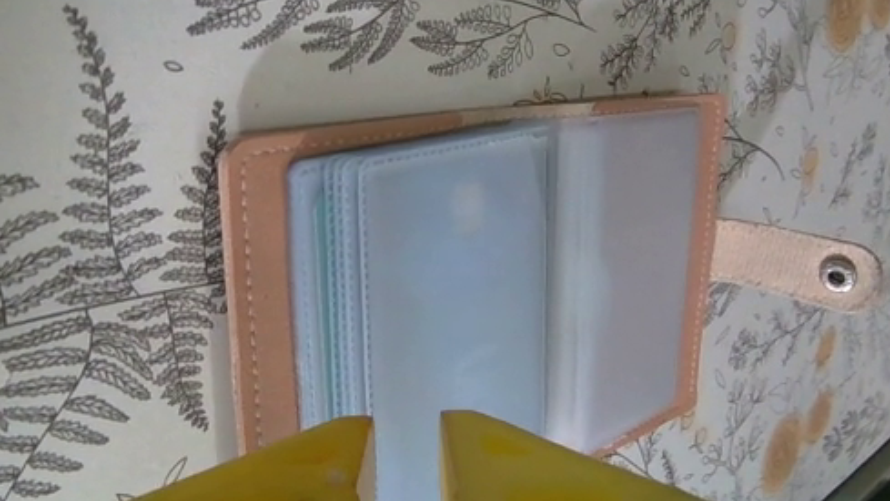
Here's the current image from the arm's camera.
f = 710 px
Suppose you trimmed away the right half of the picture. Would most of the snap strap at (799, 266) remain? no
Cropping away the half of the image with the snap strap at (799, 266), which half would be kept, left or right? left
